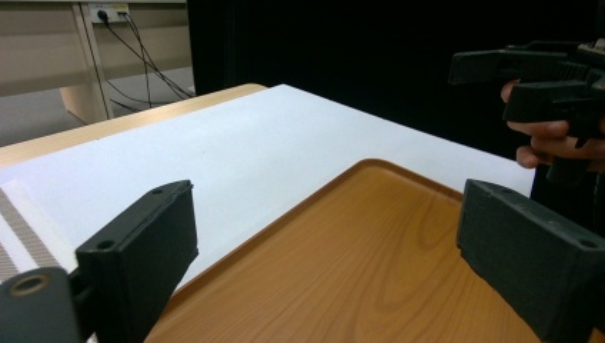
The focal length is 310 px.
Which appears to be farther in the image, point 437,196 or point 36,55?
point 36,55

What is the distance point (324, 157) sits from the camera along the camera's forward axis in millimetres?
452

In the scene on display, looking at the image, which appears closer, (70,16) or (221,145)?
(221,145)

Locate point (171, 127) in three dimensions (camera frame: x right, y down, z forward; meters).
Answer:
(-0.205, -0.069, 0.483)

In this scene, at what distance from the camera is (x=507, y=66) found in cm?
25.6

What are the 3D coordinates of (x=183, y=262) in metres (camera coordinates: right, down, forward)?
(-0.030, 0.023, 0.078)

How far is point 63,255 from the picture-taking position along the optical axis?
0.265 metres

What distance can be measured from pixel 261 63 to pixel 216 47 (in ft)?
0.906

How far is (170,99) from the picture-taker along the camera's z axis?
2002 millimetres

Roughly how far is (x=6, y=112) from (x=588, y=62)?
2385 mm

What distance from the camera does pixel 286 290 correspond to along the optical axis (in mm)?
253

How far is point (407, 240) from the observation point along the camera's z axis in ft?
1.041

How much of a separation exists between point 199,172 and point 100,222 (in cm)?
12.1

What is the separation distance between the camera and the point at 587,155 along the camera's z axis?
0.257 metres

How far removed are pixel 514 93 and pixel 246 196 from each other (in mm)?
270

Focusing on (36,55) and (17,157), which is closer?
(17,157)

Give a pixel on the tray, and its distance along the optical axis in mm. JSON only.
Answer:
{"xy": [357, 273], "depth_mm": 275}

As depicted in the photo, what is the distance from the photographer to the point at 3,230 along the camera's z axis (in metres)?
0.281
